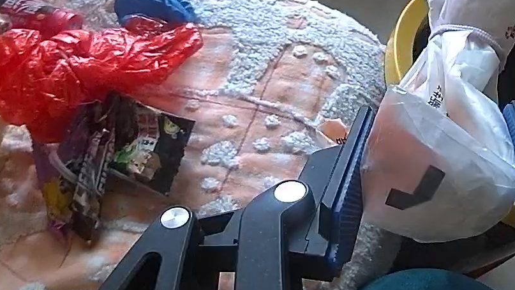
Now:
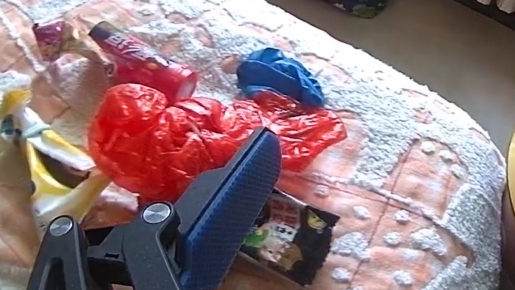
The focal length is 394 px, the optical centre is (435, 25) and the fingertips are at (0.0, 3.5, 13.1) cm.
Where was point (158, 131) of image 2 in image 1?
[30, 61]
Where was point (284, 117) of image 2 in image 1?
[150, 37]
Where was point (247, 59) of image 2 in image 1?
out of view
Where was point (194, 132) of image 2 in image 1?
[63, 59]
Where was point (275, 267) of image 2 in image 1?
[140, 179]
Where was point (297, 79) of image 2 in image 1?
[163, 1]
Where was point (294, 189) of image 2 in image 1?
[165, 105]
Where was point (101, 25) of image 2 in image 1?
out of view
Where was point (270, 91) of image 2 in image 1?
[140, 16]
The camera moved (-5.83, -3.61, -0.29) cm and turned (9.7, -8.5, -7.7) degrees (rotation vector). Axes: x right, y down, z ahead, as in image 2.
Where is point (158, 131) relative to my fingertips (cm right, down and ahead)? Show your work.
Same point in image 1: (30, 61)
Lens distortion: too large to triangulate
Depth by eye ≈ 14.7 cm
Right of the camera ≈ -13.1 cm
Down from the camera ≈ 5.0 cm
From the fingertips = (right, down, depth) - fingertips = (-13.1, 5.0, 14.7) - (0.0, 3.5, 13.1) = (-13.1, 1.5, 1.6) cm
Would closing now pinch that exact spot? no
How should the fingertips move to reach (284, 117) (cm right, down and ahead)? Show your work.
Same point in image 1: (150, 37)
Lens distortion: too large to triangulate
Depth by eye ≈ 23.0 cm
Right of the camera ≈ -9.4 cm
Down from the camera ≈ 5.8 cm
From the fingertips = (right, down, depth) - fingertips = (-9.4, 5.8, 23.0) - (0.0, 3.5, 13.1) = (-9.4, 2.3, 9.9) cm
Would closing now pinch that exact spot? no
